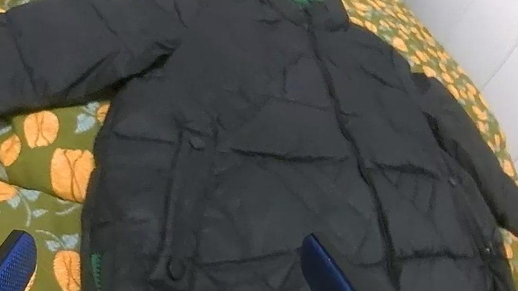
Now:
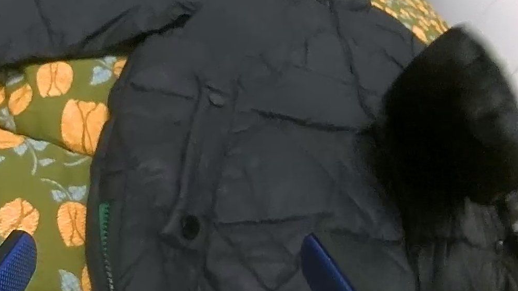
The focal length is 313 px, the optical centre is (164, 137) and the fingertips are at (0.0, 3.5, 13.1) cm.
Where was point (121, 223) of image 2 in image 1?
[112, 272]
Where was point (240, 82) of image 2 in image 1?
[219, 121]
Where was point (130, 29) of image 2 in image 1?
[110, 74]
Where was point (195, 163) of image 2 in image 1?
[179, 209]
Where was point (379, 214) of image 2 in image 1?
[360, 240]
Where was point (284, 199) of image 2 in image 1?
[266, 236]
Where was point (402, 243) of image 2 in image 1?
[383, 264]
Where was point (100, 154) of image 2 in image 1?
[89, 204]
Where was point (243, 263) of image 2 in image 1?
out of view
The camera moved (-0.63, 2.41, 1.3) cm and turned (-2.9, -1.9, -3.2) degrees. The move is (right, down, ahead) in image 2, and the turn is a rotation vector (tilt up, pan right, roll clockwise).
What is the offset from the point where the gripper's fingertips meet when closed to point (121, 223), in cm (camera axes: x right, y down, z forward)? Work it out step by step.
Same point in image 1: (112, 272)
Lens distortion: too large to triangulate
Estimated depth ≈ 17.8 cm
Right of the camera = (x - centre x) * depth / focal length = (121 - 164) * 17.8 / 313 = -2.4 cm
Down from the camera = (y - centre y) * depth / focal length = (223 - 137) * 17.8 / 313 = 4.9 cm
Offset = (right, down, depth) - fingertips = (-2.4, 4.9, 17.8) - (0.0, 3.5, 13.1) = (-2.4, 1.4, 4.7) cm
If I closed now, would that point be between the fingertips? no
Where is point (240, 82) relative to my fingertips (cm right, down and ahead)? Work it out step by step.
Same point in image 1: (219, 121)
Lens distortion: too large to triangulate
Estimated depth ≈ 27.1 cm
Right of the camera ≈ 6.8 cm
Down from the camera ≈ -4.9 cm
Offset = (right, down, depth) - fingertips = (6.8, -4.9, 27.1) - (0.0, 3.5, 13.1) = (6.8, -8.4, 14.0) cm
If I closed now, would that point be between the fingertips? no
